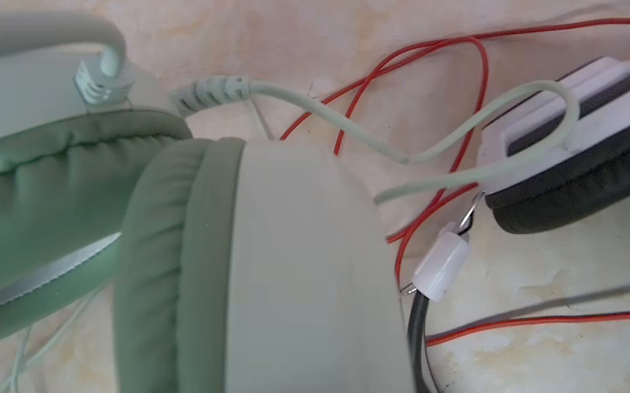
Operator: How far does the surface at (x=206, y=39) lie from the point of view of this shot, in mm?
Robot: Maybe 347 millimeters.
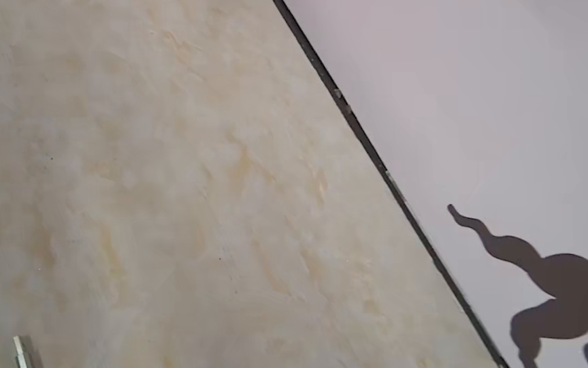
Operator: How far does the surface at (x=299, y=73) lie from the point of view of this shot, in mm?
Robot: Maybe 630 millimeters.
